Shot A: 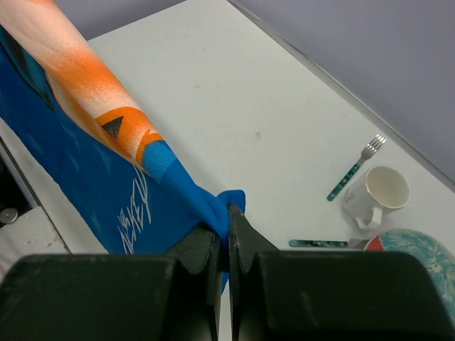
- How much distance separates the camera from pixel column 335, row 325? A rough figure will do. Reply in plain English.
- Close to 3 centimeters.
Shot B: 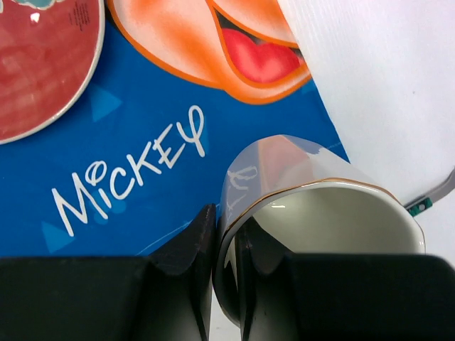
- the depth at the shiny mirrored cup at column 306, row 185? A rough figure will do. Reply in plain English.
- I'd estimate 10 centimeters.
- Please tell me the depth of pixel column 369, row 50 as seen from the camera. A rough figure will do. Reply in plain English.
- About 26 centimeters from the camera.
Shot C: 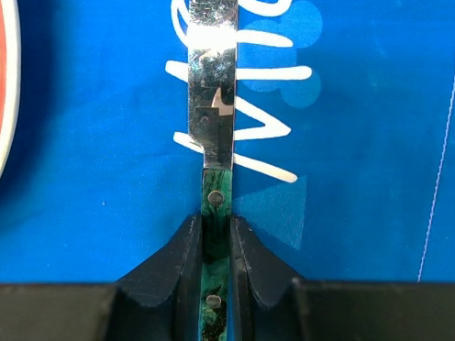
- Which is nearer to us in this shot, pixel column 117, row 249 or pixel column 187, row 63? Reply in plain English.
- Pixel column 187, row 63.
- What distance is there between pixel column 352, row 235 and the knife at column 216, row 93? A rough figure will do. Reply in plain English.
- About 8 centimeters apart.
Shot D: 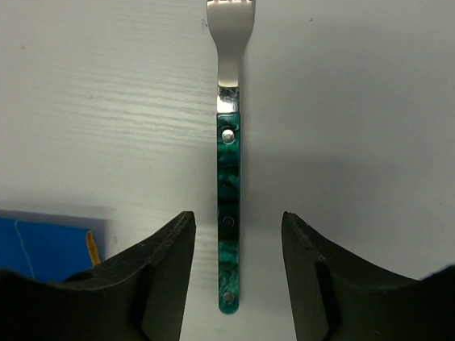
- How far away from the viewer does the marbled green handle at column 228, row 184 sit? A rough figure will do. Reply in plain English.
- Close to 17 centimeters.
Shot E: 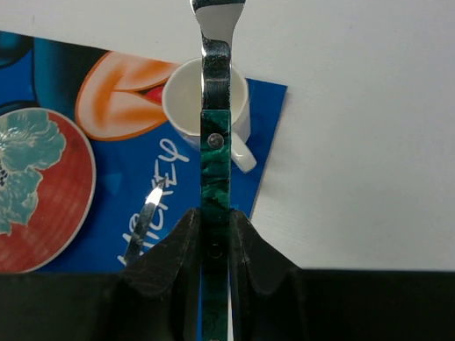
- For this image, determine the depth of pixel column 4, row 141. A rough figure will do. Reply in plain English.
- Maybe 46 centimeters.
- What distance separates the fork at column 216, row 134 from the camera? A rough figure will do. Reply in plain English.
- Approximately 14 centimeters.
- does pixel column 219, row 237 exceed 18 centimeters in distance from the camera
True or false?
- False
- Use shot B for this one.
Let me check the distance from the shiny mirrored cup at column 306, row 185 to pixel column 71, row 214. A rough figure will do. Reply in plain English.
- Around 24 centimeters, point to point.
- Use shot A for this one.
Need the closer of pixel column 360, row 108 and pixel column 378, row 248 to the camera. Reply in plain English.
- Pixel column 378, row 248 is closer.
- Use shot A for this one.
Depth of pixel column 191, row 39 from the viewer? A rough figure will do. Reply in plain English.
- It's about 75 centimeters away.
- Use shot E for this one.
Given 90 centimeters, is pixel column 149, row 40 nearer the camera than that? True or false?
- True
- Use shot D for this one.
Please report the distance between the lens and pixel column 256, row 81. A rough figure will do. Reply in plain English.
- It's roughly 17 centimeters from the lens.
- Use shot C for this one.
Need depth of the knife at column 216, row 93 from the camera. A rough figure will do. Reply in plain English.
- That's 13 centimeters.
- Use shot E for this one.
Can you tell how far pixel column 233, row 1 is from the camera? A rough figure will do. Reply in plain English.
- 13 centimeters from the camera.
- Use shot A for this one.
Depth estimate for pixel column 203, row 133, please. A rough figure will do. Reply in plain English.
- I'd estimate 62 centimeters.
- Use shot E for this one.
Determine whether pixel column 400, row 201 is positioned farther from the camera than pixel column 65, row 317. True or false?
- True
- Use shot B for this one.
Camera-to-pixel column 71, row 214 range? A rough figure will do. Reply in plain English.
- That's 27 centimeters.
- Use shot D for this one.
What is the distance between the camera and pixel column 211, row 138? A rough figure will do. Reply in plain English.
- Somewhere near 17 centimeters.
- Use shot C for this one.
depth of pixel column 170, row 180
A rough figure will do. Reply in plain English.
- The depth is 15 centimeters.
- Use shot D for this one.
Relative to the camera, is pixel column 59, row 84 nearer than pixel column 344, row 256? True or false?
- False
